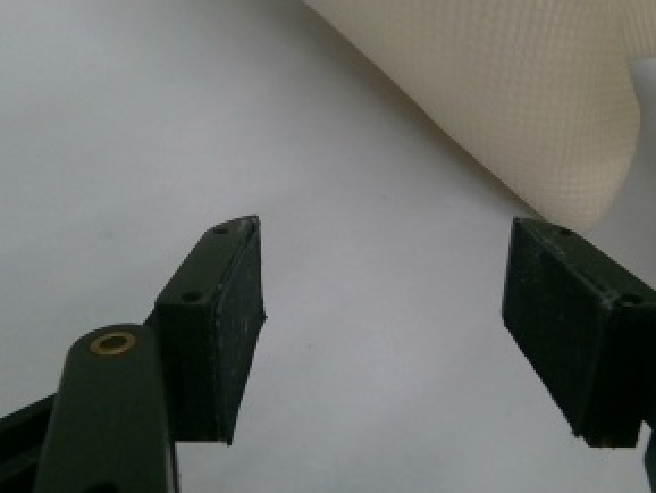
**Question:** Can the camera see the cloth right now?
**Answer:** Yes.

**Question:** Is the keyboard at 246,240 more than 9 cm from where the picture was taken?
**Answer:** I can't tell, because I don't see any keyboard.

**Question:** I'd like the distance from the camera to point 591,400.
**Answer:** The photo places point 591,400 at a depth of 7.5 cm.

**Question:** What's the range from the camera to point 554,64?
**Answer:** In camera coordinates, point 554,64 has a depth of 18.9 cm.

